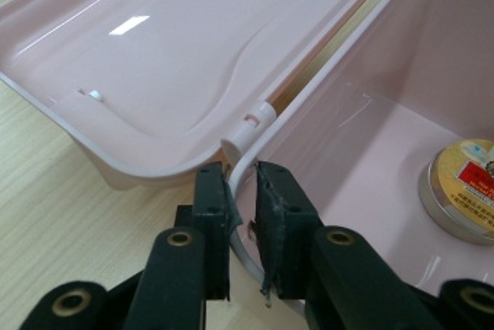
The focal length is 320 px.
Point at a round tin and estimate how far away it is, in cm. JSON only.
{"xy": [470, 183], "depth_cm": 20.5}
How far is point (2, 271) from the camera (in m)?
0.206
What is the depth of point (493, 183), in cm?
20.5
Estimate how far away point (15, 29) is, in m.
0.186
